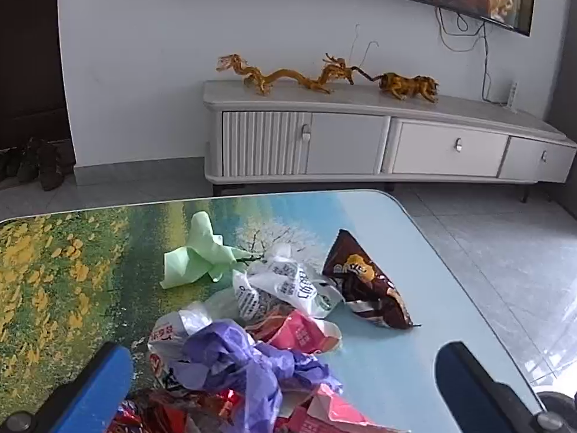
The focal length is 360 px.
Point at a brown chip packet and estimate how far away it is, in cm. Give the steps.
Location: (372, 297)
Edge pixels: (332, 246), (396, 328)
Size in the image = √((396 − 332)² + (328 − 246)²) = 104 px
True size ≈ 9.6 cm
Distance from the camera = focal length × true size / size in the image = 360 × 9.6 / 104 = 33.2 cm
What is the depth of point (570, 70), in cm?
135.3
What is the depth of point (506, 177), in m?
1.424
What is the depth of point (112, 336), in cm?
27.9
